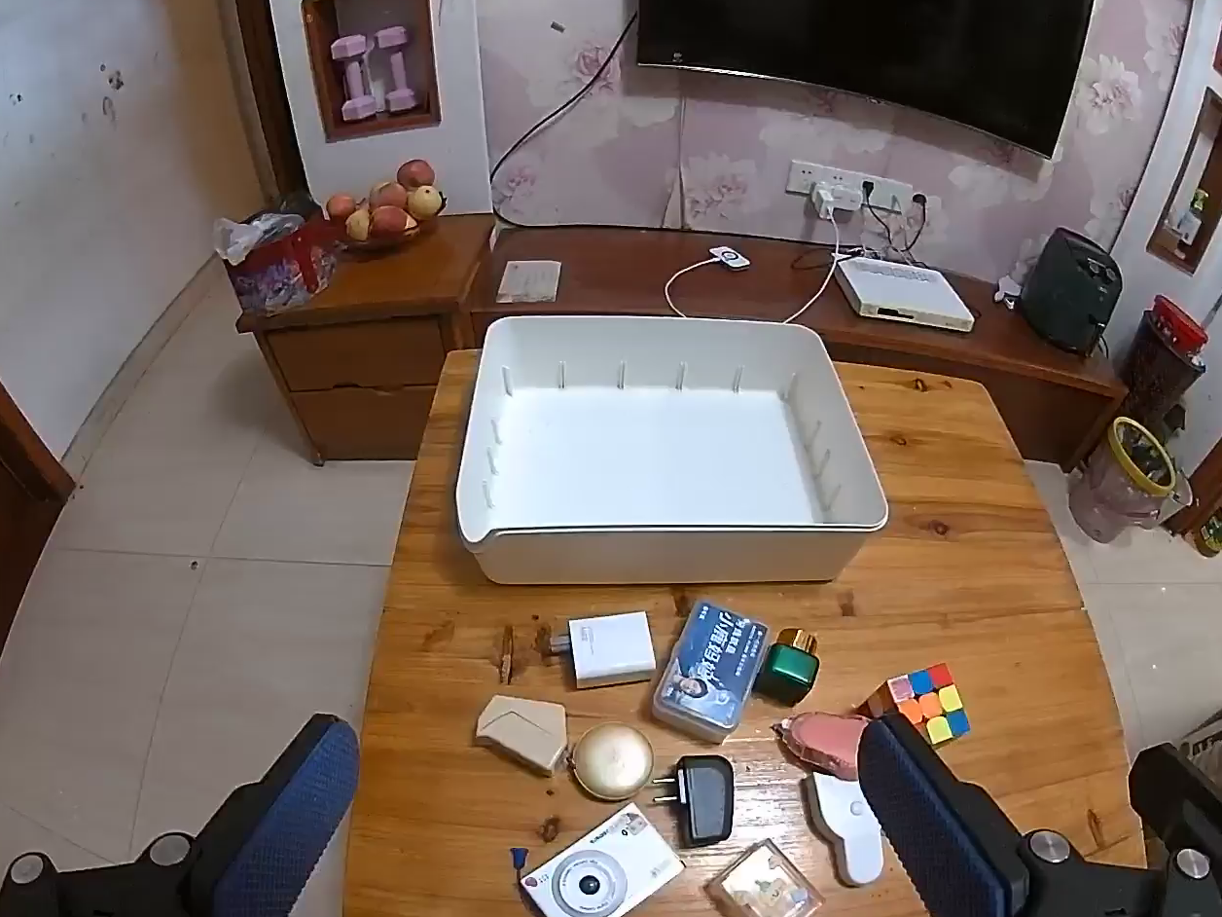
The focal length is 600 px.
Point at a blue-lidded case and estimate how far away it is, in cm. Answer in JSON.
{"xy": [717, 655], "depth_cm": 38.7}
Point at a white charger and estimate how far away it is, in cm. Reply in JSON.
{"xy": [609, 646], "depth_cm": 39.7}
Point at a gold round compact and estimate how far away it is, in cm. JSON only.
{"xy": [614, 756], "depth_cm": 36.4}
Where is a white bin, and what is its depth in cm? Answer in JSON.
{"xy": [630, 449], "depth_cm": 52.8}
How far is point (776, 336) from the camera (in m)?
0.520
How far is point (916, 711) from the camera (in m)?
0.342
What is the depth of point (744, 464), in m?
0.521
